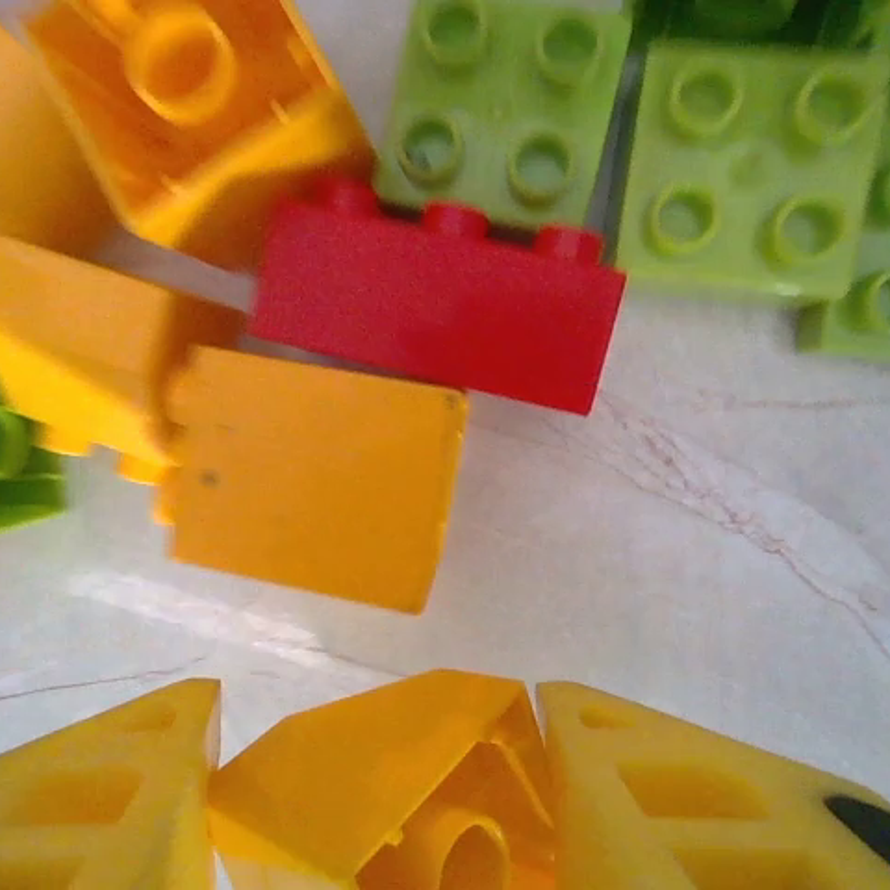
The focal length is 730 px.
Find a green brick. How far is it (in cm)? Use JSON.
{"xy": [510, 82], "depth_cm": 10.1}
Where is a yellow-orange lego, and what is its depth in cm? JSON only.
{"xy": [204, 106], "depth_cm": 9.0}
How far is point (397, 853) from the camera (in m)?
0.08
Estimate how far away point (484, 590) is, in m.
0.13
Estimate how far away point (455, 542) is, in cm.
13.0
